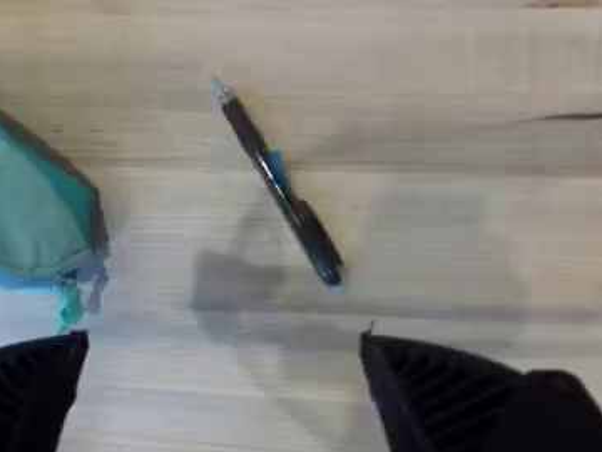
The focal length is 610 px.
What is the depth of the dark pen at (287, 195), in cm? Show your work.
Physical size ≈ 14.2 cm
Edge pixels: (221, 83), (339, 283)
Size in the image = √((339 - 221)² + (283 - 83)²) = 232 px
Distance from the camera = focal length × physical size / size in the image = 610 × 14.2 / 232 = 37.3 cm
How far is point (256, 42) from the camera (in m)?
0.366
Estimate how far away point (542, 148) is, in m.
0.356
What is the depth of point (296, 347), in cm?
39.4
